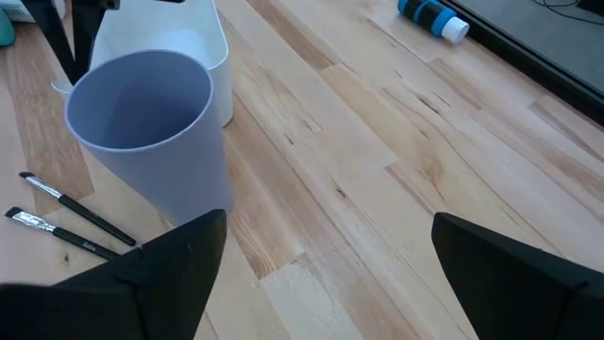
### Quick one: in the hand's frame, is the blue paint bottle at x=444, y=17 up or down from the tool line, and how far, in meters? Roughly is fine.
0.10m up

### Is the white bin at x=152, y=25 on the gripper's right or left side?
Left

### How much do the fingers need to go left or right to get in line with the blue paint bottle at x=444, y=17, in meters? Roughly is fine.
0.17m to the right

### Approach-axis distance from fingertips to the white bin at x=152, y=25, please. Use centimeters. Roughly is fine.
34cm

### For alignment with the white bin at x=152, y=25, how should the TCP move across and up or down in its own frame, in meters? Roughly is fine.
0.21m to the left; 0.10m up

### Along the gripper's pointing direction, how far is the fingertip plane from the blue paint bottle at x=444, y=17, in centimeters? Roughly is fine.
34cm

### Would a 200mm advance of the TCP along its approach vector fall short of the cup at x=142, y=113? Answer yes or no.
No

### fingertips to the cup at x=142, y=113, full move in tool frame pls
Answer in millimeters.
116mm to the left; 21mm up; 104mm forward

